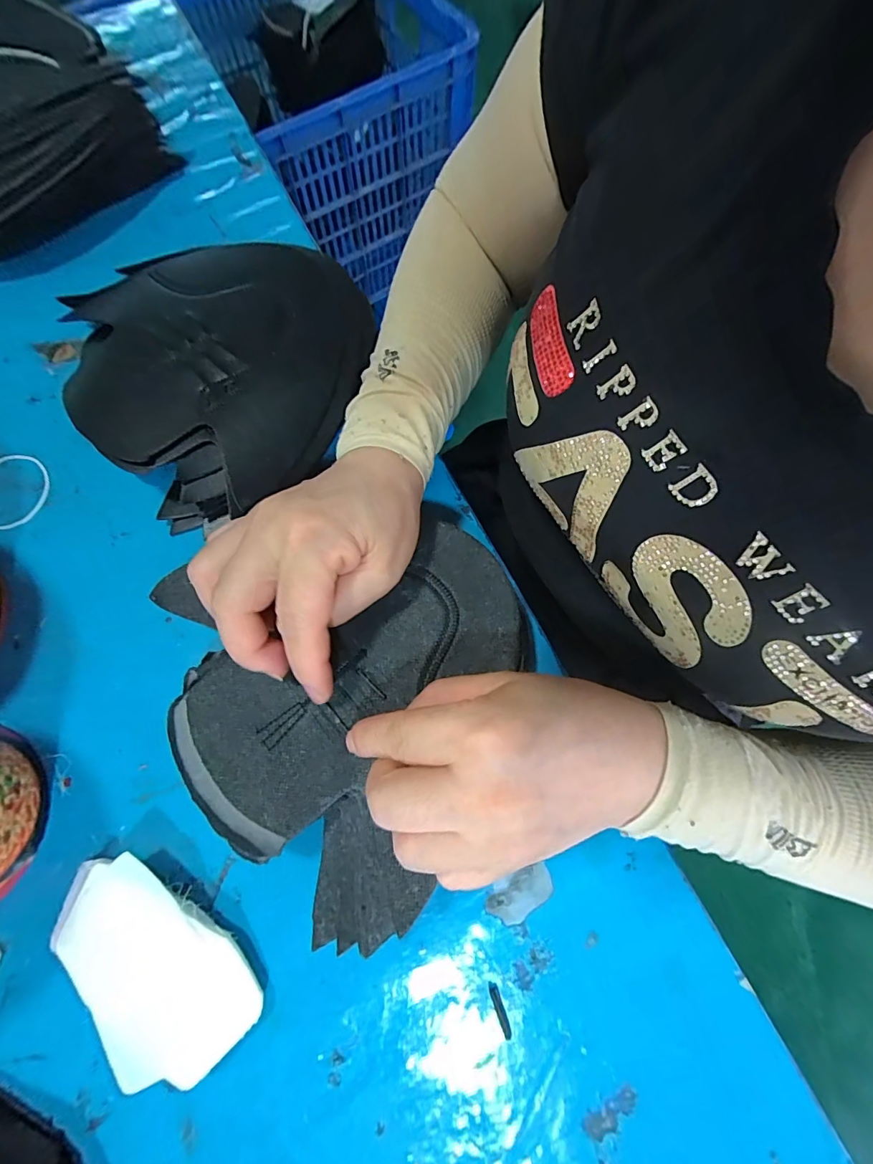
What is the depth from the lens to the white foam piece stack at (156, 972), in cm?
21.2
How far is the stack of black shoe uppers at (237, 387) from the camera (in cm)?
30.4
